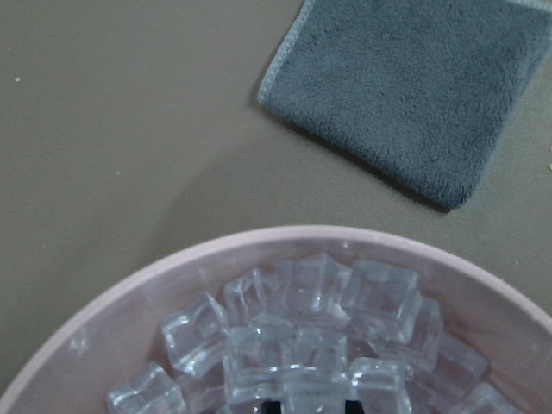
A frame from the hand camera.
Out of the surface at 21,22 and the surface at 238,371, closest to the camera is the surface at 238,371.
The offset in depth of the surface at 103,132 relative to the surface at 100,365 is 8 cm.
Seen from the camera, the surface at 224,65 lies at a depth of 22 cm.
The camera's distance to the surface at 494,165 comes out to 22 cm.
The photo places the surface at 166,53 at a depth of 22 cm.
